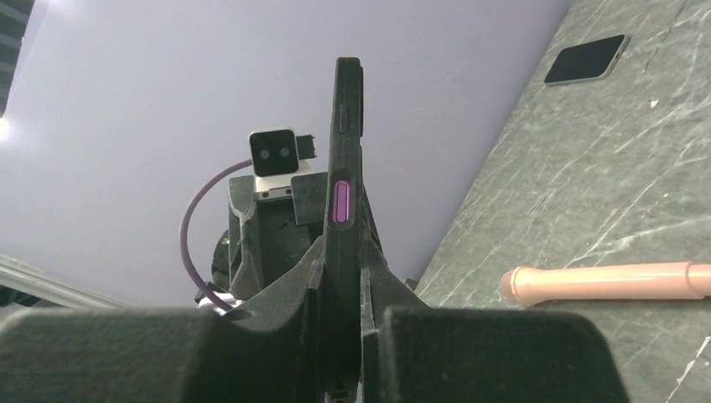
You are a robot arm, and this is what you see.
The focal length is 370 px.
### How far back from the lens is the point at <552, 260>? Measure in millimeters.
About 475 millimeters

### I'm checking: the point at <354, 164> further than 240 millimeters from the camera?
No

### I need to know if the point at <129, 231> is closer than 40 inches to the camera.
Yes

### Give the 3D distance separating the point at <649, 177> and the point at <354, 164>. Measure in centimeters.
About 41.9 centimeters

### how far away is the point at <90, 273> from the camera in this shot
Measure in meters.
About 0.750 meters

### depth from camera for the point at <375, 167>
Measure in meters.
About 0.780 meters

